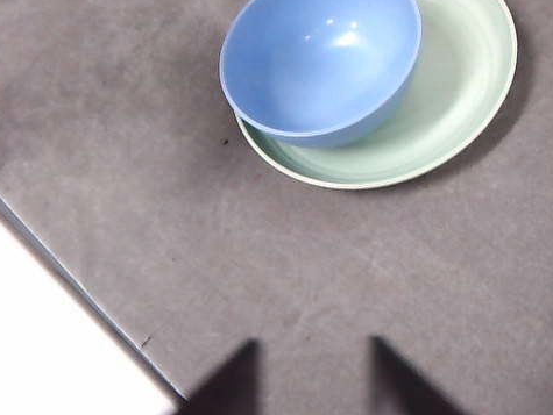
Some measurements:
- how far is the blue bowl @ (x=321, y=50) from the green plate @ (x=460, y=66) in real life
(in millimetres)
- 104 mm
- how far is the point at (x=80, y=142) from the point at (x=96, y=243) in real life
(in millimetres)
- 98 mm
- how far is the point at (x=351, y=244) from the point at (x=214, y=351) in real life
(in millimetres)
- 115 mm
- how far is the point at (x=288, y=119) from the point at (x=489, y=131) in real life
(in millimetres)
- 141 mm
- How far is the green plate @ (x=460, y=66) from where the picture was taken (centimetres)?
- 36.8 cm
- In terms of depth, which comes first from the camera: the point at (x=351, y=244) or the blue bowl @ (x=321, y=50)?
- the point at (x=351, y=244)
